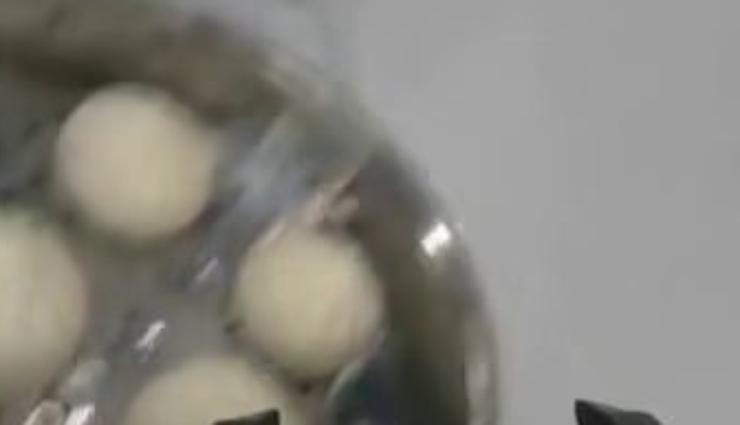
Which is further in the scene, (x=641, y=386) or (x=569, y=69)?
(x=569, y=69)

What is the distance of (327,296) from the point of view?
353 mm

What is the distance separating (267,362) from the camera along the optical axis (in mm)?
348

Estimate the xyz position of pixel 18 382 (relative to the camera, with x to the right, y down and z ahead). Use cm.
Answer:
(-12.7, 6.1, 26.6)

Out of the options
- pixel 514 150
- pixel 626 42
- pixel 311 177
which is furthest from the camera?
pixel 514 150

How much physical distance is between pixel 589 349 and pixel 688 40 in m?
0.22

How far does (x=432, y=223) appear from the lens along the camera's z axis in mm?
366

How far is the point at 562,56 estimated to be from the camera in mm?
573

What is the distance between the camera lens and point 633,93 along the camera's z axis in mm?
517

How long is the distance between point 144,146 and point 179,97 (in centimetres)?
6.9

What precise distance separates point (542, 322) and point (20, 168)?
0.38 meters

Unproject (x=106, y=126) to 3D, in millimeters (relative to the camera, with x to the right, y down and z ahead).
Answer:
(-116, -38, 331)

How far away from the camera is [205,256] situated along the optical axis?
1.187ft

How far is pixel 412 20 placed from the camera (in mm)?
726

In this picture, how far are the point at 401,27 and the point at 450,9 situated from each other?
70mm

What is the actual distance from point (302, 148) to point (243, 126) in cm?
3.4

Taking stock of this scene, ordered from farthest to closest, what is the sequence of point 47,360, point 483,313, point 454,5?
point 454,5, point 483,313, point 47,360

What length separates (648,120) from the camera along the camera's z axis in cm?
50.4

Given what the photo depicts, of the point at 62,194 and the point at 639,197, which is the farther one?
the point at 639,197

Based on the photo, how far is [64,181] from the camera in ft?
1.09

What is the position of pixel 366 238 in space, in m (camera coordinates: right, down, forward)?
(-0.001, 0.014, 0.380)

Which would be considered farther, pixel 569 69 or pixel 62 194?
pixel 569 69

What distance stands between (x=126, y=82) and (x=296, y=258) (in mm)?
128
